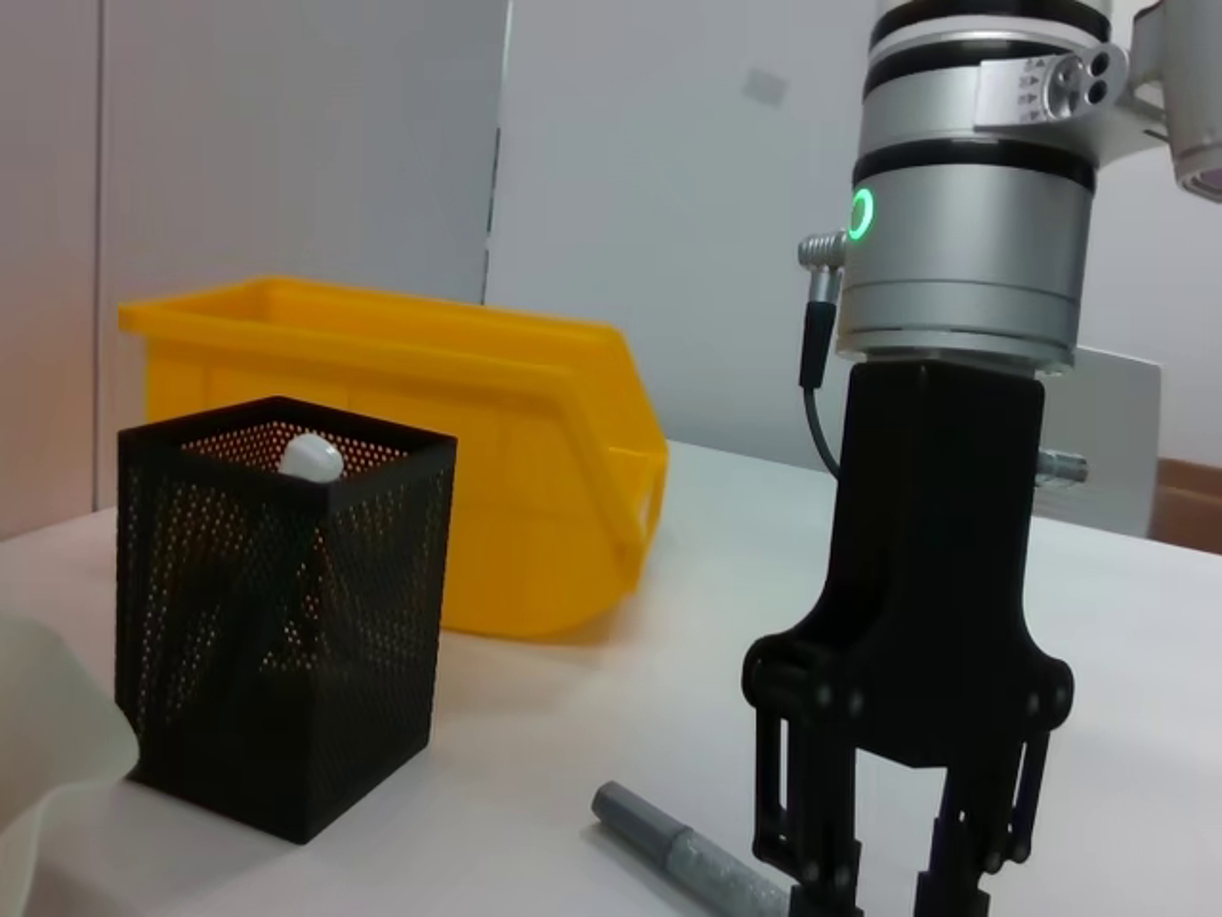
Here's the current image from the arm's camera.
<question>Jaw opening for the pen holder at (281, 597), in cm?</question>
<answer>9.9 cm.</answer>
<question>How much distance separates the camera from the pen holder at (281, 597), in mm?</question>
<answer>323 mm.</answer>
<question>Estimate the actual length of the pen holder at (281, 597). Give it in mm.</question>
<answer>138 mm.</answer>
